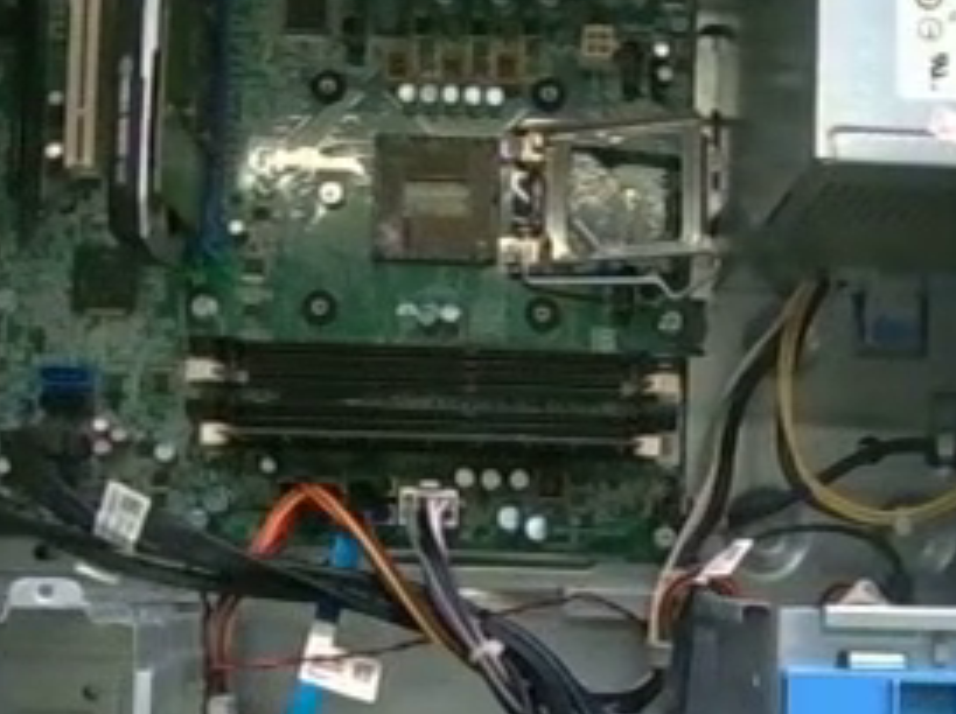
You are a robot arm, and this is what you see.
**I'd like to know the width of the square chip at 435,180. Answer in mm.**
It measures about 40 mm.

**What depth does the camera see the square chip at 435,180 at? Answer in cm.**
46.4 cm or so.

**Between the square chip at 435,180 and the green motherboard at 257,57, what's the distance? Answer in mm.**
Roughly 74 mm in a straight line.

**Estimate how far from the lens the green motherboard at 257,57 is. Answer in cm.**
Close to 46.7 cm.

